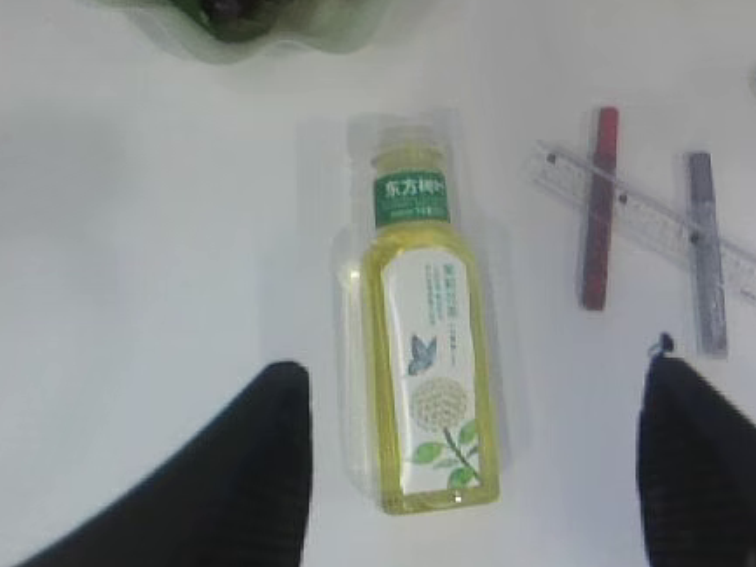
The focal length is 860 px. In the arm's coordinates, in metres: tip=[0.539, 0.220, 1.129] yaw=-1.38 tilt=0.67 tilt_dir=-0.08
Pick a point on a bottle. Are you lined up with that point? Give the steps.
Bottle: pixel (423, 318)
Going straight down, the gripper lands at: (323, 432)
Gap right in the picture: about 0.042 m
Gap up in the picture: about 0.054 m
Picture right, in the arm's axes = (cos(yaw), sin(yaw)) = (cos(-1.38), sin(-1.38)) = (0.190, -0.982)
Picture up, in the arm's axes = (-sin(yaw), cos(yaw)) = (0.982, 0.190)
Move = gap right * picture right + gap up * picture up = 0.042 * (0.190, -0.982) + 0.054 * (0.982, 0.190) = (0.061, -0.031) m
Target = tip + move = (0.539, 0.220) + (0.061, -0.031) = (0.600, 0.189) m
Distance to move = sqrt(0.061^2 + (-0.031)^2) = 0.068 m
Lined up (within 0.02 m)? 0.068 >= 0.02, so no
